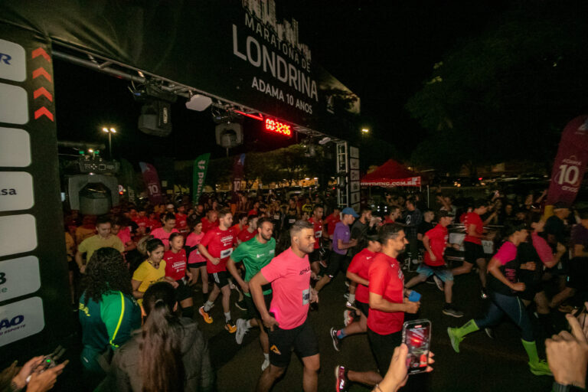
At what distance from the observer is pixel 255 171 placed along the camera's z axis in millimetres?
40156

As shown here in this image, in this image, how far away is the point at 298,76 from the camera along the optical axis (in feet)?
27.2

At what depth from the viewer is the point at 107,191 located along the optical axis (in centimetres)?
451

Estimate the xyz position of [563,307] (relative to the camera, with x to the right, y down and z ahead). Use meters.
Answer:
(5.14, 2.13, 5.49)

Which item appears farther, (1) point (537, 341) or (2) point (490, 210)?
(2) point (490, 210)

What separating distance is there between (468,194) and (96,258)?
20870mm

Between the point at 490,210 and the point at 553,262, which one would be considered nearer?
the point at 553,262

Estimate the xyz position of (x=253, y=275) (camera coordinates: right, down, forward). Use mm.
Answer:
(-613, 1185, 4297)

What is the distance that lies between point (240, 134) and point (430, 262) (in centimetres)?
501

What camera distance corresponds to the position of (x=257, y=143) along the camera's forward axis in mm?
40500

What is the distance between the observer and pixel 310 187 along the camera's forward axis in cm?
2931

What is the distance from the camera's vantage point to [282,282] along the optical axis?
3096 mm

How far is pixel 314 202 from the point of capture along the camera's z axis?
15680mm

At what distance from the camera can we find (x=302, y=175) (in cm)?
3841

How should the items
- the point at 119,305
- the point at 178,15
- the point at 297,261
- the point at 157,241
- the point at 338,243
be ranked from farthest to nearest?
the point at 338,243 > the point at 178,15 > the point at 157,241 > the point at 297,261 > the point at 119,305

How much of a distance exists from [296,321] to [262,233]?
147 centimetres

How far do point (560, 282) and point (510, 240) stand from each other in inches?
123

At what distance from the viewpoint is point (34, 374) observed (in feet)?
5.67

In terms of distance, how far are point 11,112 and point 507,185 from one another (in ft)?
65.0

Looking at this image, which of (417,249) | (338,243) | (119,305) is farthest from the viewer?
(417,249)

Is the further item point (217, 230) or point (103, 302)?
point (217, 230)

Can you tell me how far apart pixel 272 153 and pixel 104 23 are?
35.2 m

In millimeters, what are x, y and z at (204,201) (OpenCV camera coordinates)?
(-5397, 344, 17234)
